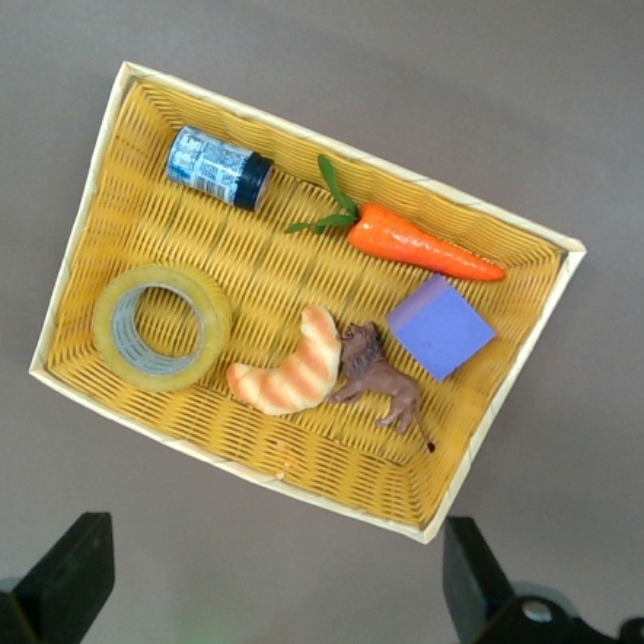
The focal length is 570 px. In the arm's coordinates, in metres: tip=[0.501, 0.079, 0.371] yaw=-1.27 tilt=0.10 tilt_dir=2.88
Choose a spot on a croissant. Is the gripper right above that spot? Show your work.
Croissant: at (296, 386)
Where the gripper would land: (326, 312)
Error right in the image ≈ -0.027 m
Error up in the image ≈ -0.063 m
Image right, in the arm's axes = (cos(yaw), sin(yaw)) = (cos(-1.27), sin(-1.27)) = (0.296, -0.955)
Image up, in the arm's axes = (-sin(yaw), cos(yaw)) = (0.955, 0.296)
Move = error right × image right + error up × image up = -0.027 × (0.296, -0.955) + (-0.063) × (0.955, 0.296) = (-0.068, 0.007) m
Goal = tip + move = (0.501, 0.079) + (-0.068, 0.007) = (0.433, 0.086) m
Distance to move = √((-0.068)² + 0.007²) = 0.068 m
Lined up (within 0.02 m)? 0.068 ≥ 0.02, so no
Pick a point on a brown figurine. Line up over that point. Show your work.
Brown figurine: at (367, 372)
Where the gripper would land: (326, 312)
Error right in the image ≈ 0.037 m
Error up in the image ≈ -0.051 m
Image right, in the arm's axes = (cos(yaw), sin(yaw)) = (cos(-1.27), sin(-1.27)) = (0.296, -0.955)
Image up, in the arm's axes = (-sin(yaw), cos(yaw)) = (0.955, 0.296)
Move = error right × image right + error up × image up = 0.037 × (0.296, -0.955) + (-0.051) × (0.955, 0.296) = (-0.038, -0.050) m
Goal = tip + move = (0.501, 0.079) + (-0.038, -0.050) = (0.463, 0.029) m
Distance to move = √((-0.038)² + (-0.050)²) = 0.063 m
Lined up before the move (within 0.02 m)? 0.063 ≥ 0.02, so no
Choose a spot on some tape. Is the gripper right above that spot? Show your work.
Tape: at (153, 372)
Where the gripper would land: (326, 312)
Error right in the image ≈ -0.153 m
Error up in the image ≈ -0.047 m
Image right, in the arm's axes = (cos(yaw), sin(yaw)) = (cos(-1.27), sin(-1.27)) = (0.296, -0.955)
Image up, in the arm's axes = (-sin(yaw), cos(yaw)) = (0.955, 0.296)
Move = error right × image right + error up × image up = -0.153 × (0.296, -0.955) + (-0.047) × (0.955, 0.296) = (-0.090, 0.132) m
Goal = tip + move = (0.501, 0.079) + (-0.090, 0.132) = (0.411, 0.211) m
Distance to move = √((-0.090)² + 0.132²) = 0.160 m
Lined up (within 0.02 m)? 0.160 ≥ 0.02, so no
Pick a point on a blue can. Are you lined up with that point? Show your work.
Blue can: at (232, 172)
Where the gripper would land: (326, 312)
Error right in the image ≈ -0.073 m
Error up in the image ≈ 0.122 m
Image right, in the arm's axes = (cos(yaw), sin(yaw)) = (cos(-1.27), sin(-1.27)) = (0.296, -0.955)
Image up, in the arm's axes = (-sin(yaw), cos(yaw)) = (0.955, 0.296)
Move = error right × image right + error up × image up = -0.073 × (0.296, -0.955) + 0.122 × (0.955, 0.296) = (0.095, 0.106) m
Goal = tip + move = (0.501, 0.079) + (0.095, 0.106) = (0.596, 0.185) m
Distance to move = √(0.095² + 0.106²) = 0.142 m
Lined up (within 0.02 m)? 0.142 ≥ 0.02, so no
